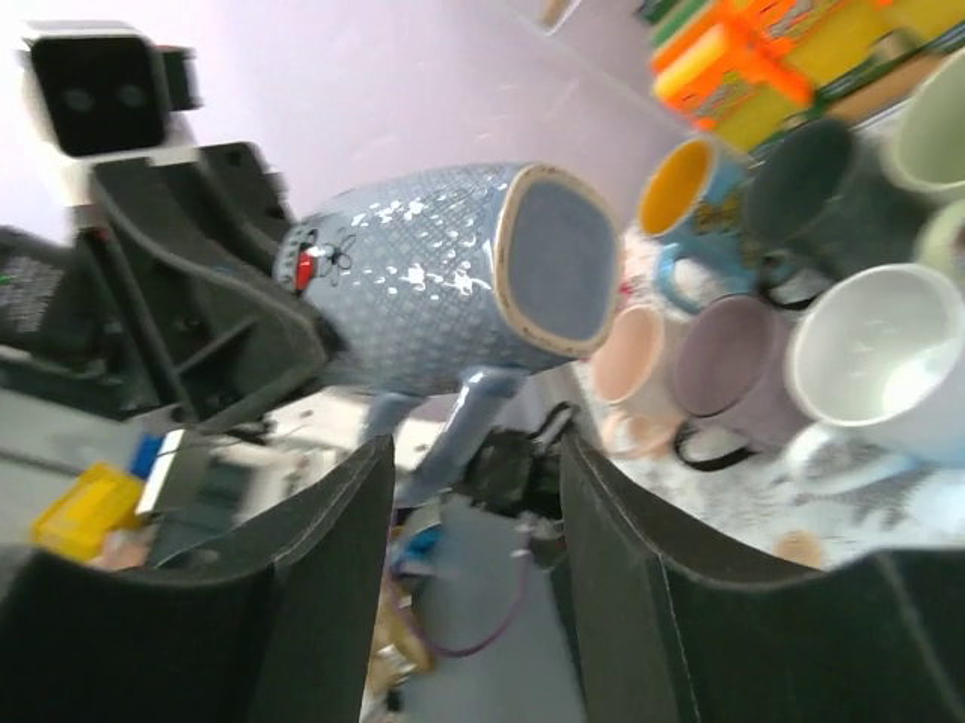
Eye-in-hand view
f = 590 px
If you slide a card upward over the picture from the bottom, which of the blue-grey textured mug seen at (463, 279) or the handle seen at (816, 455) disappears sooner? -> the handle
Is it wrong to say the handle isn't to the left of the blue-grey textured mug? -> no
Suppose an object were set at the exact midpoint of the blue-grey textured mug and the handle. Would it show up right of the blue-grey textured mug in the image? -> yes
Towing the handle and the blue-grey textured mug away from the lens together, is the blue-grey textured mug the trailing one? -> yes
